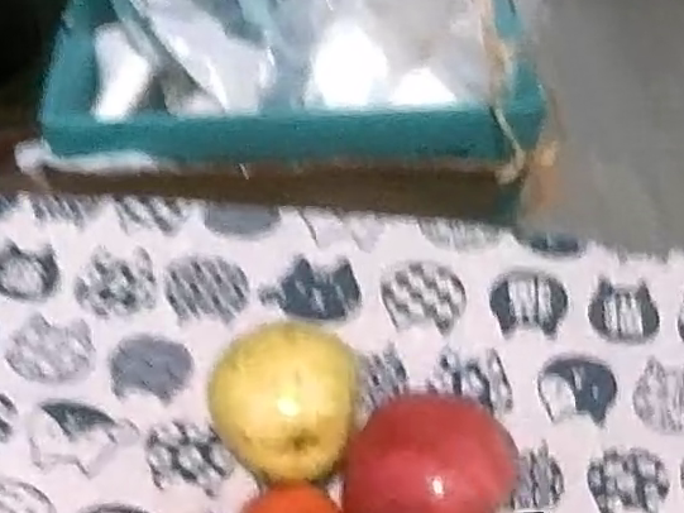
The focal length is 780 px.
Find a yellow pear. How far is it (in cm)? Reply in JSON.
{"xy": [282, 383], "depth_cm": 29.7}
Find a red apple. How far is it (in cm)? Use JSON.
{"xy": [430, 469], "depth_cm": 26.9}
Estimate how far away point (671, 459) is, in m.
0.32
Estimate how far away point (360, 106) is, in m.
0.52
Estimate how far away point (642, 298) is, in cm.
35.6
